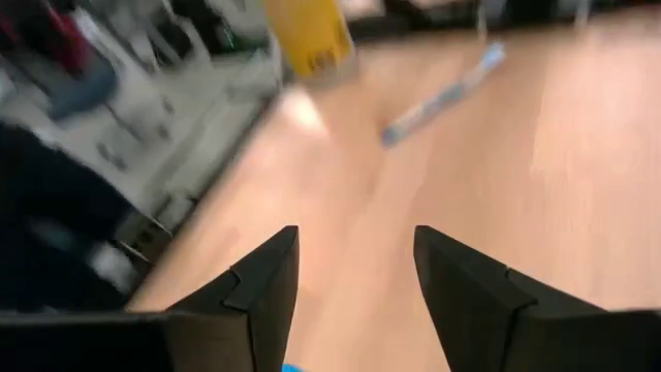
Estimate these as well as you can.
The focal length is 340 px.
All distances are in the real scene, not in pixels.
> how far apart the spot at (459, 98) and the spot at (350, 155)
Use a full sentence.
The distance from the spot at (459, 98) to the spot at (350, 155) is 0.150 m.
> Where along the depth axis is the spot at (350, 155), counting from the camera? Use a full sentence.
In this image, the depth of the spot at (350, 155) is roughly 0.420 m.
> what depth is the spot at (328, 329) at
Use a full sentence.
The estimated depth of the spot at (328, 329) from the camera is 0.291 m.
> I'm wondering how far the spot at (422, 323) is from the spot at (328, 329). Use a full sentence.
The direct distance between the spot at (328, 329) and the spot at (422, 323) works out to 0.081 m.
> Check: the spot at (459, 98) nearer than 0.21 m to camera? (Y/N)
N
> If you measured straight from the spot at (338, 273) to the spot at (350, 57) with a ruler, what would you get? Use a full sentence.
As the crow flies, the spot at (338, 273) to the spot at (350, 57) is 0.355 m.
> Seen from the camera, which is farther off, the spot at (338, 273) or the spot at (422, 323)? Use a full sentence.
Of the spot at (338, 273) and the spot at (422, 323), the more remote from the camera is the spot at (338, 273).
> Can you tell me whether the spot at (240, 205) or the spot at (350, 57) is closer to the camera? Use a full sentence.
In the depth comparison of the spot at (240, 205) and the spot at (350, 57), the closer one is the spot at (240, 205).
